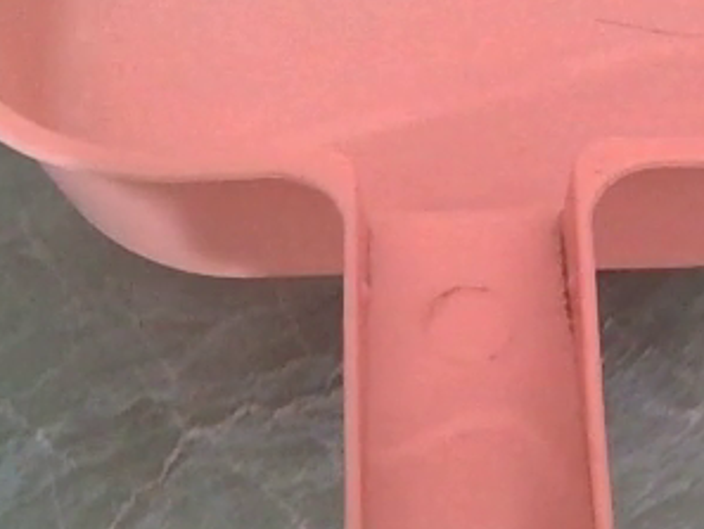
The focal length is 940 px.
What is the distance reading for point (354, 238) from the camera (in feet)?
0.300

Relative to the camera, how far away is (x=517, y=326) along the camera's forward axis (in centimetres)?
9.1

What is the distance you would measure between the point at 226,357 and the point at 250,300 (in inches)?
0.43

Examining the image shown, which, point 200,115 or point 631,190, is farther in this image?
point 200,115

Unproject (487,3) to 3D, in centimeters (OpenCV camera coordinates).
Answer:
(2.2, -4.2, 15.2)

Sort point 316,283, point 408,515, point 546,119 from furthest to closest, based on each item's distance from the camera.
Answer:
point 316,283 → point 546,119 → point 408,515

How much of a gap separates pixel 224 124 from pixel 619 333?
73 millimetres

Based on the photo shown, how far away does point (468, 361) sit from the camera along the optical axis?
3.56 inches

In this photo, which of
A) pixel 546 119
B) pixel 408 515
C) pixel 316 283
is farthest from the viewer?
pixel 316 283

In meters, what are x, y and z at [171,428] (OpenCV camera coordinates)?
(-0.028, 0.026, 0.151)

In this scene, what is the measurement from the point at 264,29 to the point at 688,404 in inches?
3.60

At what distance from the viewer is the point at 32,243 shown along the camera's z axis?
0.553ft

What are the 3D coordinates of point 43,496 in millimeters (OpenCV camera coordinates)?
(-47, 36, 147)

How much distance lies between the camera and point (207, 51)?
0.150 metres

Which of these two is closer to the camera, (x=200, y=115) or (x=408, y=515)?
(x=408, y=515)

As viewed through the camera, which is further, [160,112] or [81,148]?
[160,112]

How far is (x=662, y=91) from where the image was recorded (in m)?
0.141

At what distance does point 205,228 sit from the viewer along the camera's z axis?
109 millimetres

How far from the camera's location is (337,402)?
152 millimetres

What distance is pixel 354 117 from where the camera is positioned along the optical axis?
14.5 cm

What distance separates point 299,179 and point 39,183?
0.093 metres

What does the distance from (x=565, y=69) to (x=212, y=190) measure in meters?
0.069
